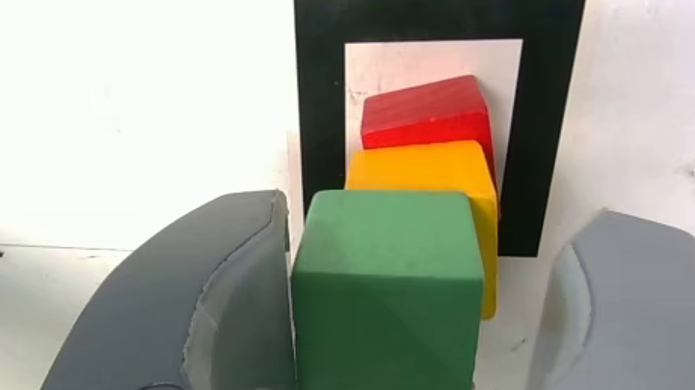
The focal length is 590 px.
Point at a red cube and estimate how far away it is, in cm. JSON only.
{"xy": [445, 110], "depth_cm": 18.6}
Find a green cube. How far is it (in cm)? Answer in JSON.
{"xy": [389, 276], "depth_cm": 11.4}
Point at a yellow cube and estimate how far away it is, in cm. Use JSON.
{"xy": [456, 166], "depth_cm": 17.0}
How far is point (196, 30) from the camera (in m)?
0.219
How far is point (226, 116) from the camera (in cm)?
23.5
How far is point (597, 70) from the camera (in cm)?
20.2
